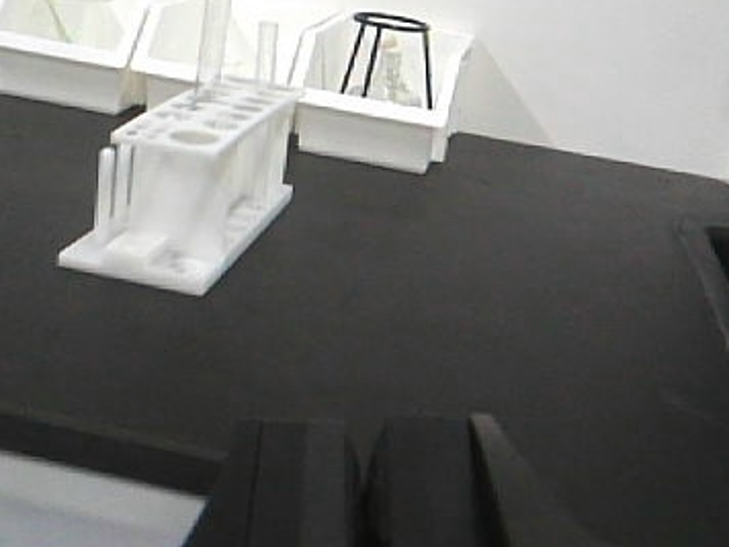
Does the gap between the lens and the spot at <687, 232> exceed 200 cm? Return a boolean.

False

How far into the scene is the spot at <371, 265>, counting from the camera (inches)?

28.7 in.

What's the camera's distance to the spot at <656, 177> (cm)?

109.3 cm.

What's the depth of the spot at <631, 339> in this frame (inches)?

26.5 in.

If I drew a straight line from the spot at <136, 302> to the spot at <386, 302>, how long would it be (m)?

0.162 m.

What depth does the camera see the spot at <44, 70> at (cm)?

100.0 cm.

